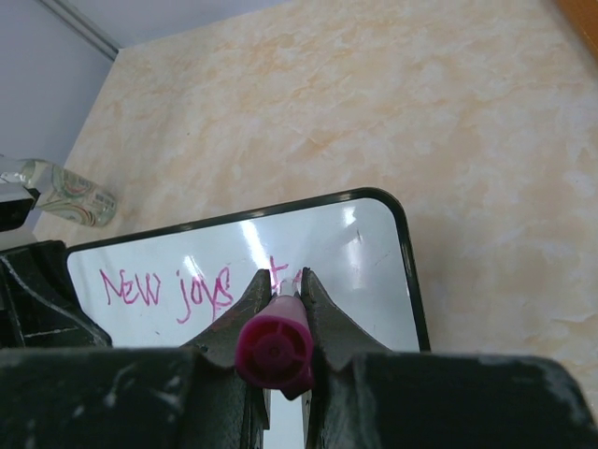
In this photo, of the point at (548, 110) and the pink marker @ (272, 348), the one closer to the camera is the pink marker @ (272, 348).
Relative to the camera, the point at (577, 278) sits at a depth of 25.6 centimetres.
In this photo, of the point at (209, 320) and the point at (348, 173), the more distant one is the point at (348, 173).
